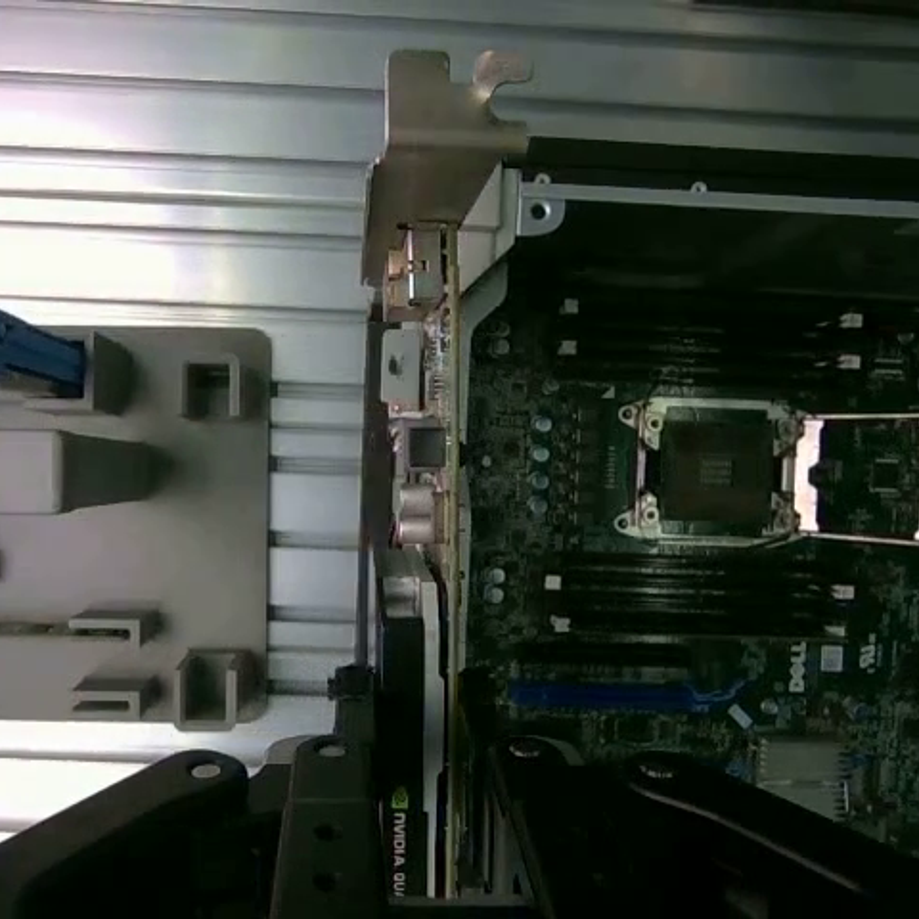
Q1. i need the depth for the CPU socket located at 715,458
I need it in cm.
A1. 39.0 cm

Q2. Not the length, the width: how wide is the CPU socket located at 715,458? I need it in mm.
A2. 81 mm

